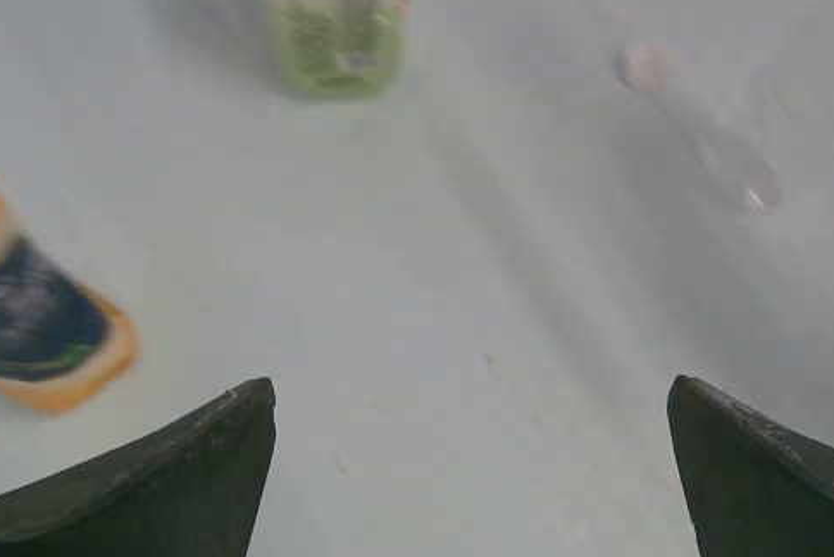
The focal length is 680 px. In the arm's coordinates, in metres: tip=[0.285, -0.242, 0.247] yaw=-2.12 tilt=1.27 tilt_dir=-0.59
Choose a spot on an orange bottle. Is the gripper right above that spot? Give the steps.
Orange bottle: at (4, 312)
Spot straight below the gripper: (413, 514)
Gap right in the image ≈ -0.164 m
Gap up in the image ≈ 0.058 m
Image right, in the arm's axes = (cos(yaw), sin(yaw)) = (cos(-2.12), sin(-2.12)) = (-0.522, -0.853)
Image up, in the arm's axes = (-sin(yaw), cos(yaw)) = (0.853, -0.522)
Move = gap right × image right + gap up × image up = -0.164 × (-0.522, -0.853) + 0.058 × (0.853, -0.522) = (0.135, 0.110) m
Target = tip + move = (0.285, -0.242) + (0.135, 0.110) = (0.420, -0.132) m
Distance to move = √(0.135² + 0.110²) = 0.174 m
Lined up (within 0.02 m)? 0.174 ≥ 0.02, so no
